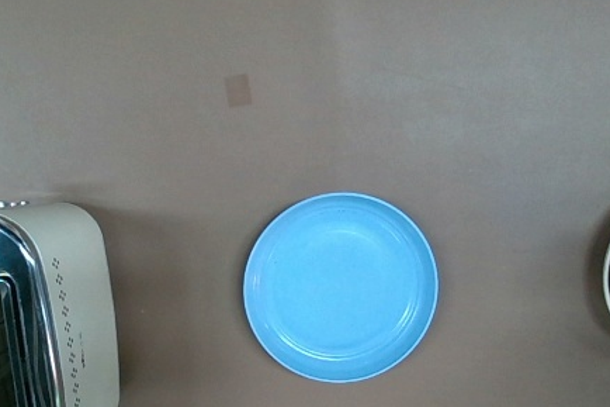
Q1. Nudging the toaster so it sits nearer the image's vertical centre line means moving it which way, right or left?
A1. right

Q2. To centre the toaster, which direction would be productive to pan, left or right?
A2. left

